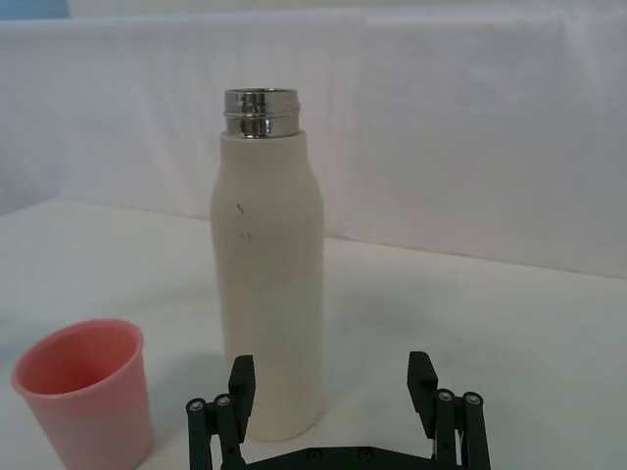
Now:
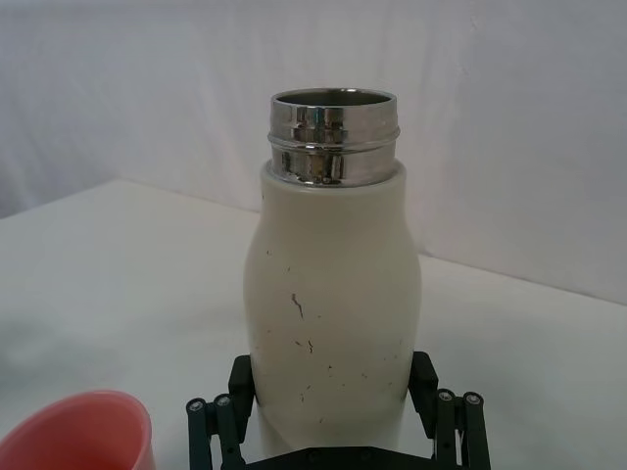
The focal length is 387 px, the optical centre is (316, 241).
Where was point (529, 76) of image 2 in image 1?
[405, 92]
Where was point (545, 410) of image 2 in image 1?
[435, 328]
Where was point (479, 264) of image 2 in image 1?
[388, 241]
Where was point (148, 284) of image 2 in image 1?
[104, 280]
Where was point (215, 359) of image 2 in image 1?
[176, 327]
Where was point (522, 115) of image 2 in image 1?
[404, 120]
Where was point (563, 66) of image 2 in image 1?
[427, 83]
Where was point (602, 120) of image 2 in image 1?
[457, 122]
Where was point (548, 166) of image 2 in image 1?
[427, 158]
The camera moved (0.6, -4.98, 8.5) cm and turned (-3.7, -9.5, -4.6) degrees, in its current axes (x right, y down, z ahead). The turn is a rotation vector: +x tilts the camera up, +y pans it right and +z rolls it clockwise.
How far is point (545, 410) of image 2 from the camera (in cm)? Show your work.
In image 1: (435, 328)
Lens distortion: small
Corrected for the turn = (435, 328) rotated by (3.7, 9.5, 4.6) degrees = (500, 319)
Shift in y = 319 − 410 = -91 px
Pixels from centre = 319 − 241 = 78 px
Depth = (focal length × move down − pixels from centre × move ahead) ÷ shift = (387 × (-4.98) − 78 × 8.5) ÷ (-91) = (-1927.26 − 663) ÷ (-91) = -2590.26 ÷ (-91) = 28.5 cm
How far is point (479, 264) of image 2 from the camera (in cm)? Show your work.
In image 1: (388, 241)
Lens distortion: small
Corrected for the turn = (388, 241) rotated by (3.7, 9.5, 4.6) degrees = (458, 224)
Shift in y = 224 − 264 = -40 px
Pixels from centre = 224 − 241 = -17 px
Depth = (focal length × move down − pixels from centre × move ahead) ÷ shift = (387 × (-4.98) − (-17) × 8.5) ÷ (-40) = (-1927.26 − (-144.5)) ÷ (-40) = -1782.76 ÷ (-40) = 44.6 cm
